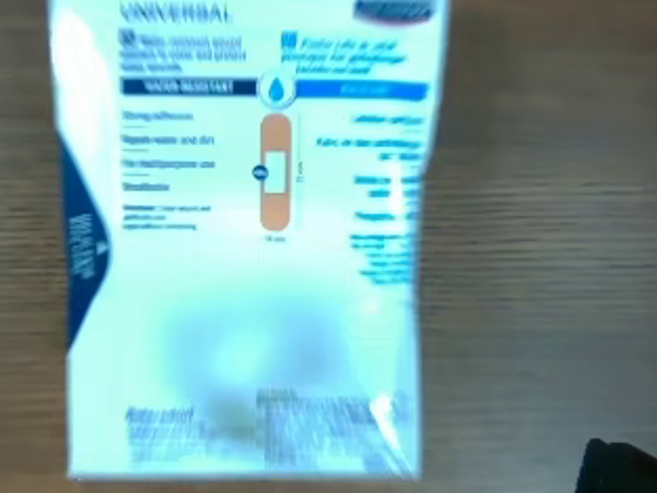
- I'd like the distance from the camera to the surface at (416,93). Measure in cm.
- 14.0 cm
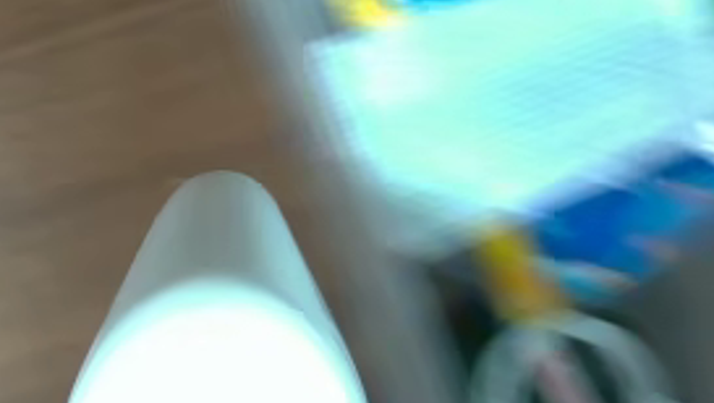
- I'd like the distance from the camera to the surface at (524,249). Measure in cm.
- 22.2 cm
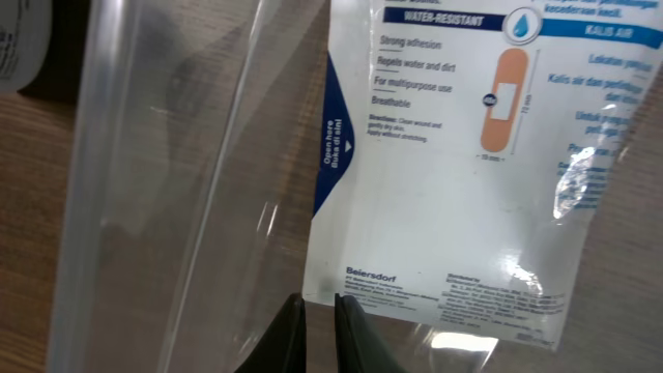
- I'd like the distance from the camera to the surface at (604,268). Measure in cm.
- 13.4 cm
